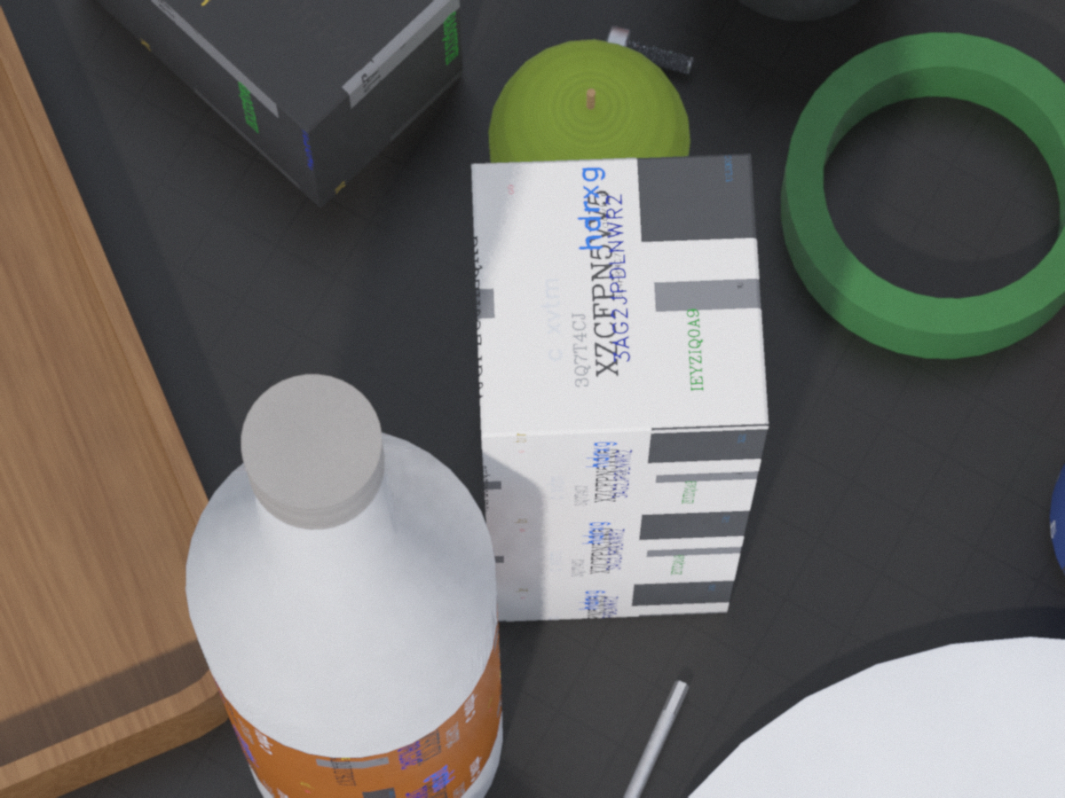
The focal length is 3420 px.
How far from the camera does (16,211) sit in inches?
41.81

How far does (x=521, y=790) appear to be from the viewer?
1.01 meters

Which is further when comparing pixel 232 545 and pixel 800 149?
pixel 800 149

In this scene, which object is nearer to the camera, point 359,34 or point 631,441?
point 631,441

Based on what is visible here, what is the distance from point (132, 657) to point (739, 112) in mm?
255

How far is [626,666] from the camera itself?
1022 millimetres

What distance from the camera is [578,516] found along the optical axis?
916mm

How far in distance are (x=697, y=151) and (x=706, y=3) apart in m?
0.05

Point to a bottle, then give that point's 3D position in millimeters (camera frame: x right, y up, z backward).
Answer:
(349,606), at (-42, -48, -791)

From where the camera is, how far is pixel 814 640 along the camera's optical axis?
3.360 ft

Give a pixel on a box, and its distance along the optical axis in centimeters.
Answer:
(618,381), 84.5 centimeters

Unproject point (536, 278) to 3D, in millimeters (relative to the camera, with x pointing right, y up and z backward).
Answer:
(1, 30, -853)

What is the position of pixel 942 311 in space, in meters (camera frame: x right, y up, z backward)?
(0.123, 0.026, -1.030)

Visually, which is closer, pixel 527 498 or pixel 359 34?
pixel 527 498

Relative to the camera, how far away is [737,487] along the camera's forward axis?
89.4cm

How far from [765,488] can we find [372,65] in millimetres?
175

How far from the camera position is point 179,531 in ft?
3.38

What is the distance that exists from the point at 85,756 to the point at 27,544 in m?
0.08

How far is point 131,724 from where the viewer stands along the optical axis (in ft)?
3.21
